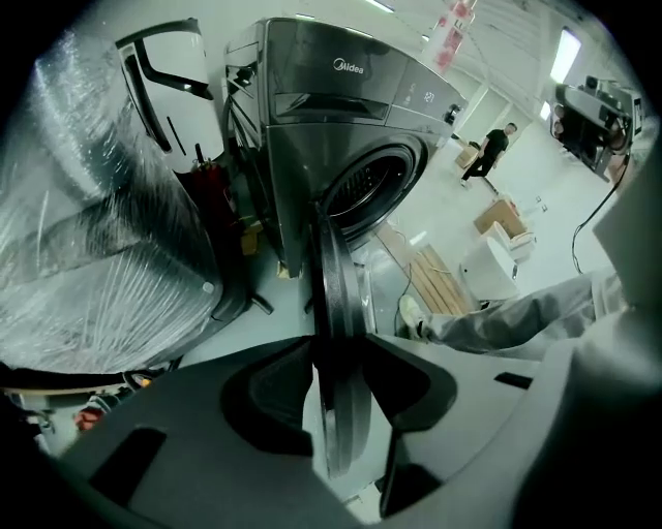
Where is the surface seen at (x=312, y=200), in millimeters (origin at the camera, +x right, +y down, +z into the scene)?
(-46, -140, 342)

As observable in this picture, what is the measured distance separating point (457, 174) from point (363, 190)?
3910 mm

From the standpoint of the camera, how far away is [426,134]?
11.84 inches

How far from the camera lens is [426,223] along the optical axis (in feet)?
5.552

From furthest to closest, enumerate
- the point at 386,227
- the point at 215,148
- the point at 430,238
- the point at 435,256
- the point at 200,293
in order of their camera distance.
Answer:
1. the point at 430,238
2. the point at 435,256
3. the point at 386,227
4. the point at 215,148
5. the point at 200,293

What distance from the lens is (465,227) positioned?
191.8 cm

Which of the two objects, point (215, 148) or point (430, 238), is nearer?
point (215, 148)

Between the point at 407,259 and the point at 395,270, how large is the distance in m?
0.154

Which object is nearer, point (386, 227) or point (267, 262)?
point (267, 262)

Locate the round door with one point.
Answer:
(333, 272)

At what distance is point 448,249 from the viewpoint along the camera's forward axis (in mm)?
1603

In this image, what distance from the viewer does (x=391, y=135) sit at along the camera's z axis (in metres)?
0.262

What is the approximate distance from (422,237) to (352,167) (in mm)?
1576

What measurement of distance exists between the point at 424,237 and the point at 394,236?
0.713 meters

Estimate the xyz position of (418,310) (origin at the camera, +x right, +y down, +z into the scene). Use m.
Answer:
(0.501, 0.285, 0.826)

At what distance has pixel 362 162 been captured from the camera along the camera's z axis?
307 millimetres

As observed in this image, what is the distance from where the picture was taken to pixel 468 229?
1.915 meters

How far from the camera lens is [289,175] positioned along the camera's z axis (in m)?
0.246
